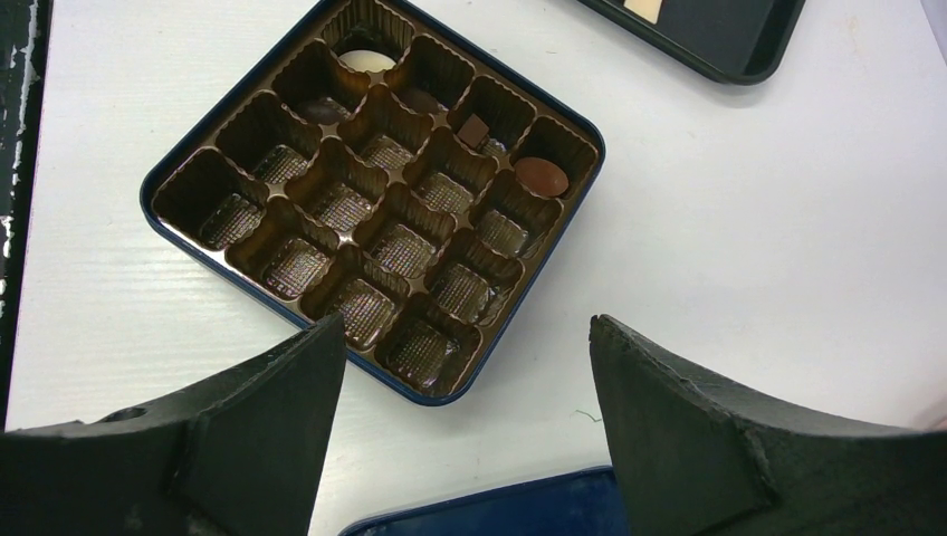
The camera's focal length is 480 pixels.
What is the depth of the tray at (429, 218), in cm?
24.7
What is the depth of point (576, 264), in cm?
31.7
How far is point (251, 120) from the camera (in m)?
0.260
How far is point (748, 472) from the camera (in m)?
0.064
